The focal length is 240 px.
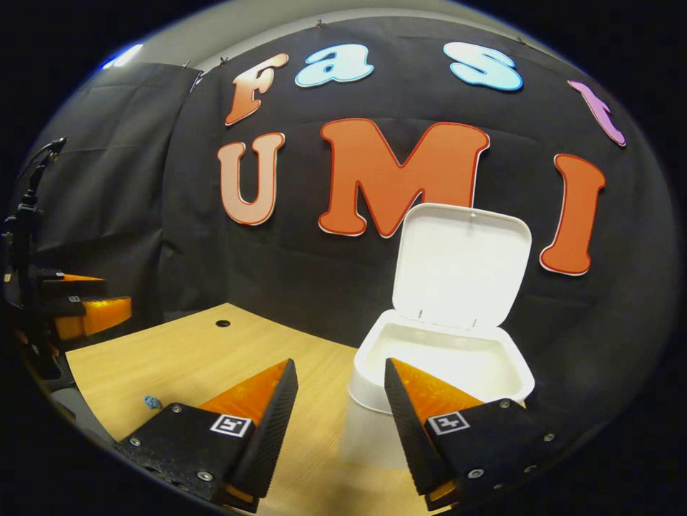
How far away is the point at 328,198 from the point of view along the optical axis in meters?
0.528

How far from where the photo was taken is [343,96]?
0.431m

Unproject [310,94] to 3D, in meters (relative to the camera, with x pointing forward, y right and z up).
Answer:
(0.462, -0.084, 0.502)

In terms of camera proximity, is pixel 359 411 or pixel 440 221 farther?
pixel 440 221

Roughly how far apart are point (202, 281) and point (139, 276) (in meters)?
0.310

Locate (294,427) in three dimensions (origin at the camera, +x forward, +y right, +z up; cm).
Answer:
(32.1, -9.2, -37.3)

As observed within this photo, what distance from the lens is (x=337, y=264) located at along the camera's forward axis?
1.865 ft

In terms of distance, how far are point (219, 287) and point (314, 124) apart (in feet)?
2.372

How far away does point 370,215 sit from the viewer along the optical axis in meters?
0.497

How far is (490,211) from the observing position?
37.9cm

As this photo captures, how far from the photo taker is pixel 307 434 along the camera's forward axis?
30.5 cm

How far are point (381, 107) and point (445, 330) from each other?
52.6 cm

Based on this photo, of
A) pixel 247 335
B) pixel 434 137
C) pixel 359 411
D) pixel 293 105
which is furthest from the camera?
pixel 247 335

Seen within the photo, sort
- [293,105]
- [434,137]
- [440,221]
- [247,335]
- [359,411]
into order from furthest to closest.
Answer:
[247,335] → [293,105] → [434,137] → [440,221] → [359,411]

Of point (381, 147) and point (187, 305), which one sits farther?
point (187, 305)

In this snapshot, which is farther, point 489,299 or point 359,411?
point 489,299

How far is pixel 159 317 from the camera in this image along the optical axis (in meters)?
0.756

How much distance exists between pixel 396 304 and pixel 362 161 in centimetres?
34.2

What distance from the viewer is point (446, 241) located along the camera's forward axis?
30.0cm

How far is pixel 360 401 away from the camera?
0.193 meters

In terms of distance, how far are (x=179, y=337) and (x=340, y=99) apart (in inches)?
35.15

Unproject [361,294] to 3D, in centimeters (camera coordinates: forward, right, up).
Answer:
(56.2, 4.6, -10.2)

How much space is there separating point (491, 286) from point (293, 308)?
559 millimetres
